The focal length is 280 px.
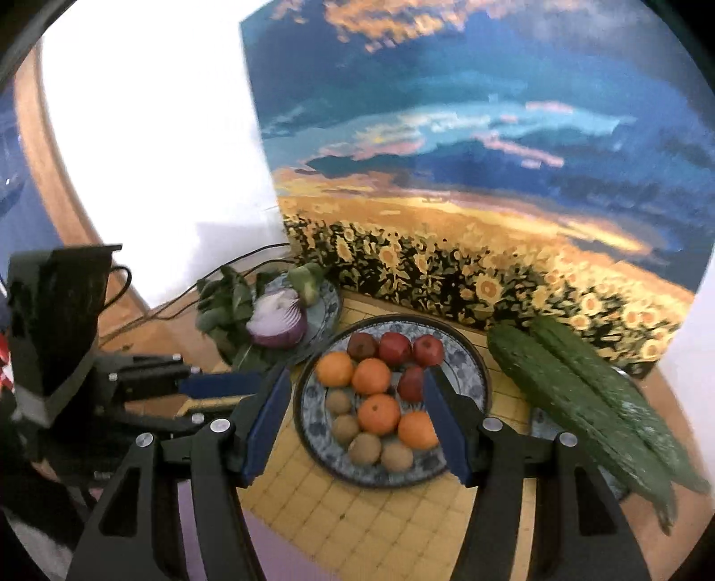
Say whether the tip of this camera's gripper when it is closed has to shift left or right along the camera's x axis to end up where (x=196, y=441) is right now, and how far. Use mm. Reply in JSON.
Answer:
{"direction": "left", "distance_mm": 48}

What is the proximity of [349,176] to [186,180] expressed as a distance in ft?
0.953

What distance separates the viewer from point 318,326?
0.317 m

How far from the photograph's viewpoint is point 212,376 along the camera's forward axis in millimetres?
155

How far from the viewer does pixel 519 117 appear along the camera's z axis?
0.137 metres

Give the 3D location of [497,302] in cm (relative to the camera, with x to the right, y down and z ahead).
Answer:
(13.6, 0.3, 24.5)

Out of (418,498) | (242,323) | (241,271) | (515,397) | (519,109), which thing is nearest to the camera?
(519,109)

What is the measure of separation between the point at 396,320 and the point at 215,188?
347mm

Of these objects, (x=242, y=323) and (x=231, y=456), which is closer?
(x=231, y=456)

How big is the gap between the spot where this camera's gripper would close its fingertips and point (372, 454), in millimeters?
97

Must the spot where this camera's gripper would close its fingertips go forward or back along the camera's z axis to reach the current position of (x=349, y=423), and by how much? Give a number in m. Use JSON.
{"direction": "forward", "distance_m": 0.077}

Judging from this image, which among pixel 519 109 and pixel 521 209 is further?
pixel 521 209

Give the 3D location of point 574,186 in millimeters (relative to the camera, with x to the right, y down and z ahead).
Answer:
(157, -83, 141)

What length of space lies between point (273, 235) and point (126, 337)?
0.389m

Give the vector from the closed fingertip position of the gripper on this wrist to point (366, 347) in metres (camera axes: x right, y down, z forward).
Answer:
(0.006, 0.007, 0.122)

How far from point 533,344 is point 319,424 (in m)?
0.197

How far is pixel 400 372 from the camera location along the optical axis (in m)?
0.253

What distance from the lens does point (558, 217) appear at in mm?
163

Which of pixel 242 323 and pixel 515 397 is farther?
pixel 242 323

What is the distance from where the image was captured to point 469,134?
16.8cm

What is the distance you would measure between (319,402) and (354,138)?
0.251m

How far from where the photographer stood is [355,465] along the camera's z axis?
19.3cm

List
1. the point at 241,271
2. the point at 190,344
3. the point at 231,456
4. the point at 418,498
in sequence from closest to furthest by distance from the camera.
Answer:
the point at 231,456 < the point at 418,498 < the point at 190,344 < the point at 241,271

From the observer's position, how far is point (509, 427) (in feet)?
0.226

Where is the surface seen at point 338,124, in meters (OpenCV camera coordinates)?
(-0.019, -0.169, 0.224)

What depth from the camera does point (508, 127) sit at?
0.482 ft

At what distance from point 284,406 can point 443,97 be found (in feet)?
0.739
